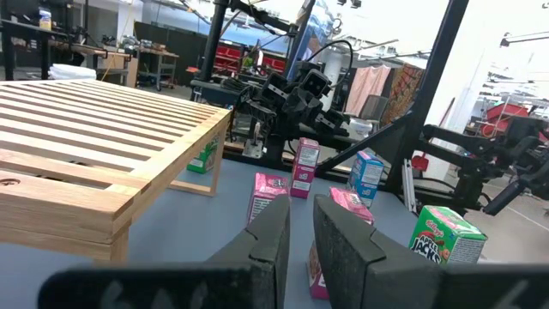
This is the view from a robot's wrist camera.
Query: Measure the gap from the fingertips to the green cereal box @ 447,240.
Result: approx. 31.3 cm
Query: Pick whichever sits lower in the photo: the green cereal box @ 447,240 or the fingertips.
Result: the green cereal box @ 447,240
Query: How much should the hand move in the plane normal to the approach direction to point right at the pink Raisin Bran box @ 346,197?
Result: right by 7.4 cm, down by 10.8 cm
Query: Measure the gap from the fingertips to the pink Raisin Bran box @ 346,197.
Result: approx. 24.6 cm
